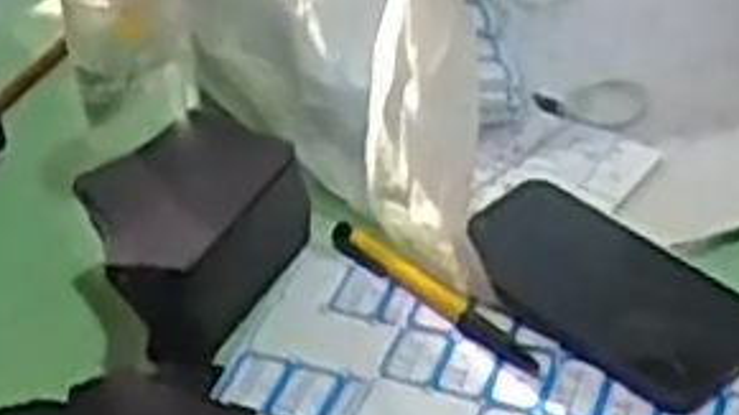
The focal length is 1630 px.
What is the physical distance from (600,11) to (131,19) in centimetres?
31.0

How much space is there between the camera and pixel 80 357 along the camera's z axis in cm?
74.6

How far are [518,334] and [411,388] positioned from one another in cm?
5.7

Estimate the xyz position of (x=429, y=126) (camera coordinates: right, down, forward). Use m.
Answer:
(0.027, -0.037, 0.746)

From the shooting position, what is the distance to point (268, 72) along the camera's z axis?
0.829 meters

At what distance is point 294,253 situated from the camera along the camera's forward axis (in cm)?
77.7

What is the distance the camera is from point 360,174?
2.596 ft

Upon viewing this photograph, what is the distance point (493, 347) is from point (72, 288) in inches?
8.10

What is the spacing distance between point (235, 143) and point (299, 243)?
2.22 inches

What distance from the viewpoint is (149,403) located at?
0.707 meters

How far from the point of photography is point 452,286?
75.2cm

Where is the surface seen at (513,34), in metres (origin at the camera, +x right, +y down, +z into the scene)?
(0.085, -0.103, 0.965)

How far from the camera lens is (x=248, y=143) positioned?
78.0 centimetres

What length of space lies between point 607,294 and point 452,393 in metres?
0.168

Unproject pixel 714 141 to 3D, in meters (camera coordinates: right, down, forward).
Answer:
(0.176, -0.034, 0.830)

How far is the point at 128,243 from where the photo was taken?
0.711 metres

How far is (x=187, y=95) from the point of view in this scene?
31.92 inches

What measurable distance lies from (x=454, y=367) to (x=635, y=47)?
1.081 ft
